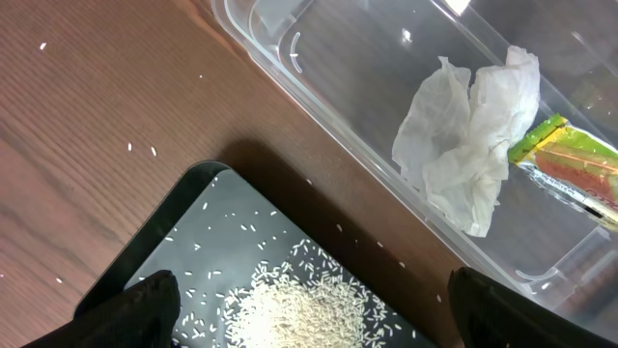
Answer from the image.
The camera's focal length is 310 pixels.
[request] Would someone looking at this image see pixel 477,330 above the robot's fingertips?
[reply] No.
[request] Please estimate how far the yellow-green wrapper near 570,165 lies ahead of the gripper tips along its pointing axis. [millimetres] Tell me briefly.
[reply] 136 mm from the fingertips.
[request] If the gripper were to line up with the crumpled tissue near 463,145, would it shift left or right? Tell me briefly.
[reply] That's right.
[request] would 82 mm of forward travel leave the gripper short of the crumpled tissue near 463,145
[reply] yes
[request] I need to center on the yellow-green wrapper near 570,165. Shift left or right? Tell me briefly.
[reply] I'd say right.
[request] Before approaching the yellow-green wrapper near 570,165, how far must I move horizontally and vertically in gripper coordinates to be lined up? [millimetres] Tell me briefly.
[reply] Shift 190 mm right and 22 mm down.
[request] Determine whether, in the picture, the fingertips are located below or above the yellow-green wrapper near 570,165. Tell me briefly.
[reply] In the picture, the fingertips are below the yellow-green wrapper near 570,165.
